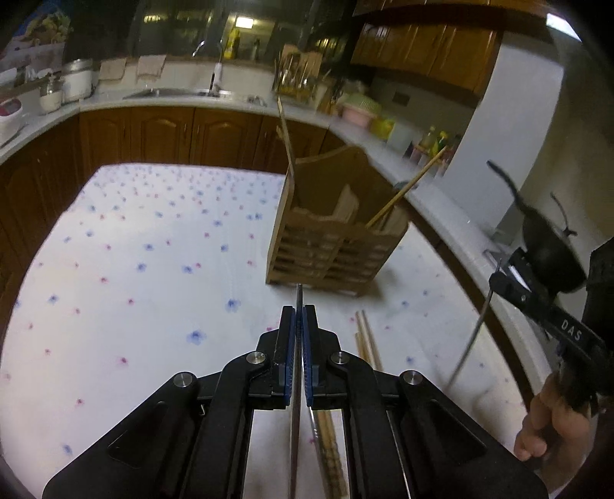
the spot at (374, 117) depth estimate - 132.5 cm
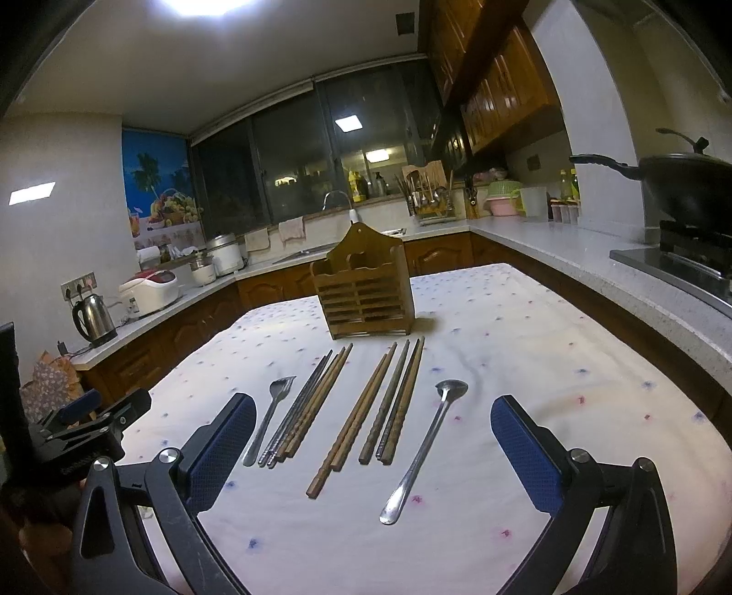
the spot at (265, 221) depth estimate - 218.1 cm
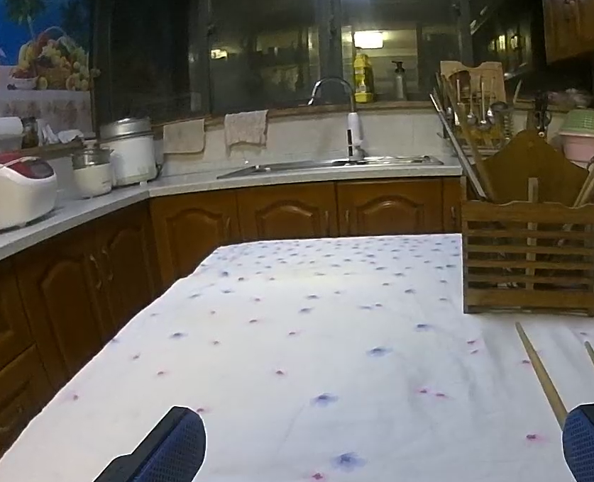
the spot at (204, 15) depth estimate - 209.0 cm
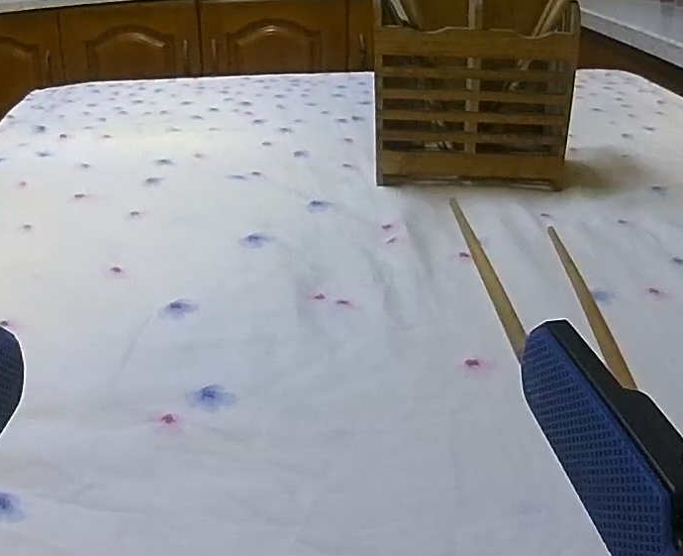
the spot at (510, 522) depth estimate - 19.9 cm
